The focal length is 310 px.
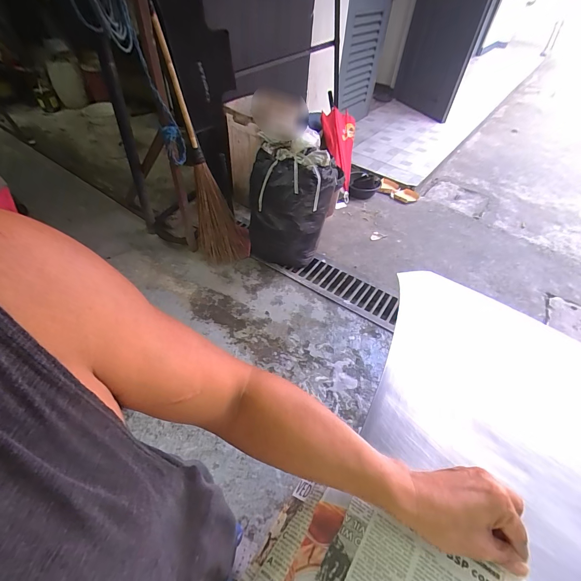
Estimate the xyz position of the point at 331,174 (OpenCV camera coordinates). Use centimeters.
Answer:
(21.9, -62.4, 168.7)

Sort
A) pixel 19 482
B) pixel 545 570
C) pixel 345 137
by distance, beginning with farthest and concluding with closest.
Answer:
1. pixel 345 137
2. pixel 545 570
3. pixel 19 482

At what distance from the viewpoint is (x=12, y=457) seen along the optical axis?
0.477 ft

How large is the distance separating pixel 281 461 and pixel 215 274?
1.63 m

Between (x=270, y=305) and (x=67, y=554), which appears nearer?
(x=67, y=554)

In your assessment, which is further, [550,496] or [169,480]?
[550,496]

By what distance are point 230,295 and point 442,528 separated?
5.160 feet

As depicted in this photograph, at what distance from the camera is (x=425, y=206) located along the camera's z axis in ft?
8.52

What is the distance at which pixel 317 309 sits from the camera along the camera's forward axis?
1744mm

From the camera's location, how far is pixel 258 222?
71.87 inches

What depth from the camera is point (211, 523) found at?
40.6 centimetres

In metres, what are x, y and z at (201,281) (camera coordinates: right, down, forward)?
(-0.524, -0.050, 1.836)

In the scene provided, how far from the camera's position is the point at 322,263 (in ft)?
6.58

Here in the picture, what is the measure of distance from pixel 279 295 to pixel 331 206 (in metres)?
0.86

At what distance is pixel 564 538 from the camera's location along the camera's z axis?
1.107 ft

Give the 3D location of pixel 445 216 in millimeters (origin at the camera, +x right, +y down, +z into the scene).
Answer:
(1239, -591, 2507)

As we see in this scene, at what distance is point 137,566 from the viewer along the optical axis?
208mm

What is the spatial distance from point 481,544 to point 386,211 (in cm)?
234.4

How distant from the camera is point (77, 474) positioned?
0.17m

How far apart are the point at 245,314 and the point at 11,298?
1560mm

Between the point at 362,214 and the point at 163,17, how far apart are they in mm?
1649

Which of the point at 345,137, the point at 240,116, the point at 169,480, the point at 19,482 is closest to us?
the point at 19,482

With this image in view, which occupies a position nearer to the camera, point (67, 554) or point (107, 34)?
point (67, 554)
